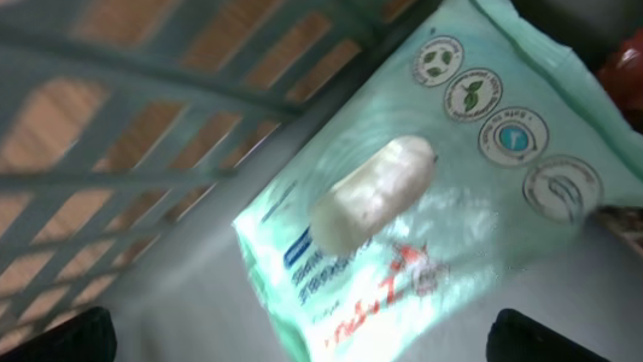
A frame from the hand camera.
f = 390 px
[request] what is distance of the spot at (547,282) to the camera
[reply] That's 13.3 centimetres.
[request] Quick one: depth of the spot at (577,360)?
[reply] Its depth is about 6.8 centimetres.
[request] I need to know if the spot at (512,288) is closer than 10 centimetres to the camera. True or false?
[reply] False
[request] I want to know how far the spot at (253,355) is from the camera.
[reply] Around 17.8 centimetres.
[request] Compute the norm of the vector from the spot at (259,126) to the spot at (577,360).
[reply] roughly 10.6 centimetres
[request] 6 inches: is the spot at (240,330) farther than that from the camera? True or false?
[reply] True
